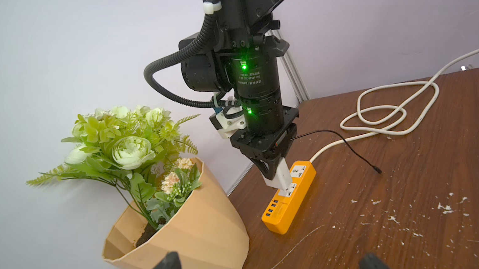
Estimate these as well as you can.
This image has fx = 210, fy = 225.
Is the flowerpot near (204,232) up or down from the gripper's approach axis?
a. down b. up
a
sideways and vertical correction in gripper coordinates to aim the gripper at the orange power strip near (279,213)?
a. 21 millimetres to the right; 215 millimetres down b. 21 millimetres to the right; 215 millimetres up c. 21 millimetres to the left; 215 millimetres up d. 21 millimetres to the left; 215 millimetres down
a
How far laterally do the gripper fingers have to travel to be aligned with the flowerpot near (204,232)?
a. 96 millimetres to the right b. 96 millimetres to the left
b
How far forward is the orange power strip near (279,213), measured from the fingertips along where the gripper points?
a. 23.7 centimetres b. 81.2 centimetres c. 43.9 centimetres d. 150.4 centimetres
a
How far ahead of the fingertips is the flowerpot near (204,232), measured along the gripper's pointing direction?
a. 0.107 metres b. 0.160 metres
b
